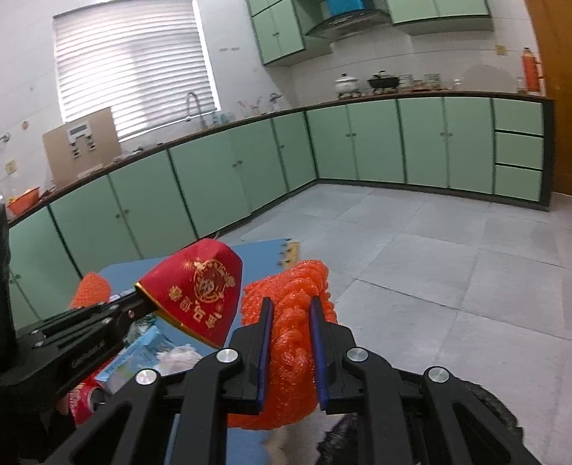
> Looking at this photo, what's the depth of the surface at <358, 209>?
about 1.8 m
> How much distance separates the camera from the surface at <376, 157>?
about 2.0 m
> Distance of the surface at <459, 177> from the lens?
about 1.6 m
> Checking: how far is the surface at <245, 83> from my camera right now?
about 2.4 m
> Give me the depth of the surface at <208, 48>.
about 2.0 m
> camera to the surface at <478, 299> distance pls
about 0.8 m
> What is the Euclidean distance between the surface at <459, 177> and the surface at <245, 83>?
about 2.2 m
